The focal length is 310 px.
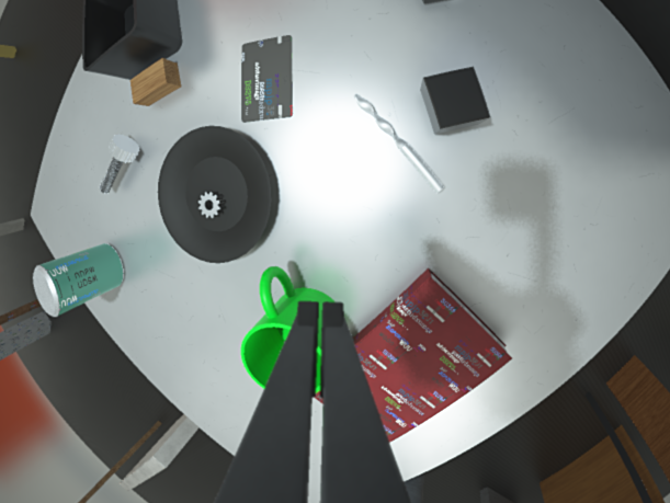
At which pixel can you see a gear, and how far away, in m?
(207, 204), 0.299 m

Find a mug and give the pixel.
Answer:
(273, 338)

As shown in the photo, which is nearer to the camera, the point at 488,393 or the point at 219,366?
the point at 488,393

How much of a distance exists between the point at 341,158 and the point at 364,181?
0.096 ft

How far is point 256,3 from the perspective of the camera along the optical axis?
9.54 inches

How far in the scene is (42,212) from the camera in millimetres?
392

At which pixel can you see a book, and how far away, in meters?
[426, 354], 0.276 meters

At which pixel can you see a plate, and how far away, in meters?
(224, 174), 0.293 meters

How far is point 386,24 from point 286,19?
0.097 meters

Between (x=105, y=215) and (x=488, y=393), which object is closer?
(x=488, y=393)

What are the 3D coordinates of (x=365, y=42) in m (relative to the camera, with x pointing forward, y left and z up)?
(0.237, -0.030, 0.188)

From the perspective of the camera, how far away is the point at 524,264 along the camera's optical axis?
0.852 ft

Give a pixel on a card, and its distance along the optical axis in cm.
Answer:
(267,79), 26.3 cm

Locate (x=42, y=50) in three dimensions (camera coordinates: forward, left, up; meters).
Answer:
(1.246, 2.209, 1.517)

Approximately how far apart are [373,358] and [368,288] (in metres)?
0.068

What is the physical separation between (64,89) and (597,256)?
2.492m

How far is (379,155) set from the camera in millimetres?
263

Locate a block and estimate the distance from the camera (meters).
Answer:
(454, 100), 0.201 meters

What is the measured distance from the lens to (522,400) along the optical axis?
29.5cm

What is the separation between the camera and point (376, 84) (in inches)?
9.71

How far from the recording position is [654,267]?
0.730ft

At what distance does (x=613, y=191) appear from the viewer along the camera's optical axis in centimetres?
22.0
